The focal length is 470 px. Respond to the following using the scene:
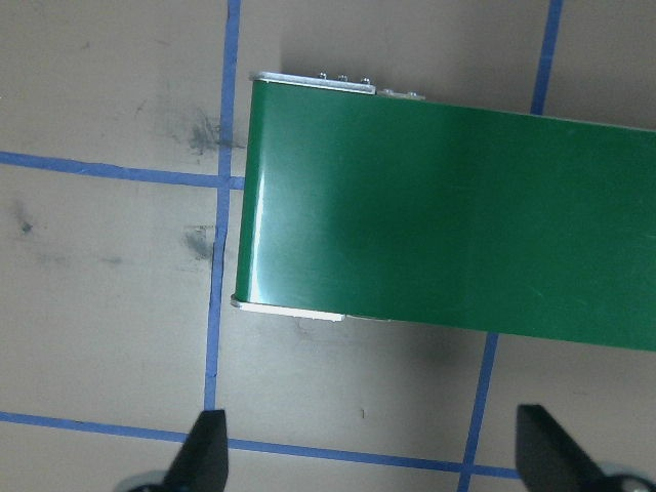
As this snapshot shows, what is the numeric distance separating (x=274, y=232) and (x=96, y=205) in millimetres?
172

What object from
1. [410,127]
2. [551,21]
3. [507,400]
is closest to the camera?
[410,127]

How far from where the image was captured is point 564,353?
1.351ft

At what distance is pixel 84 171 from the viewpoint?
1.273 feet

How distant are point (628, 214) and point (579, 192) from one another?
0.038m

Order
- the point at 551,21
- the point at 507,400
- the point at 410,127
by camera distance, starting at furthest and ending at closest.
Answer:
the point at 507,400
the point at 551,21
the point at 410,127

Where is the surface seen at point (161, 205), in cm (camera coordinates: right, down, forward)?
(-14.3, -3.1, 39.2)

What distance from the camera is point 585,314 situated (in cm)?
33.0

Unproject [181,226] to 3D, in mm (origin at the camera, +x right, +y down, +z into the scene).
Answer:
(-127, -14, 396)

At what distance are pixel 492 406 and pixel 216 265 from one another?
0.273 metres

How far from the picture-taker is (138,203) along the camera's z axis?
0.392 meters

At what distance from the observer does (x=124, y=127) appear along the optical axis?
381mm

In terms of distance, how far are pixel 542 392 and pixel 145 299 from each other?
358 millimetres

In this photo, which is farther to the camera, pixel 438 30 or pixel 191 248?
pixel 191 248

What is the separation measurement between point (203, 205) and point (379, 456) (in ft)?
0.904

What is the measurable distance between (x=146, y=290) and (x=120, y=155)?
11.5 cm

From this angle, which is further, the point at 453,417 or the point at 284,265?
the point at 453,417

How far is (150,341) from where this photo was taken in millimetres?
416

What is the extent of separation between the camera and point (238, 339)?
0.414 meters

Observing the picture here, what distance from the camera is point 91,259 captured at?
40.3 centimetres

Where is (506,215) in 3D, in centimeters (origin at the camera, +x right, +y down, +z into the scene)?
(11.7, -1.8, 32.0)

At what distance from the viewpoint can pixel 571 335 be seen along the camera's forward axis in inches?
13.09

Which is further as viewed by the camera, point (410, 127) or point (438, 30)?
point (438, 30)
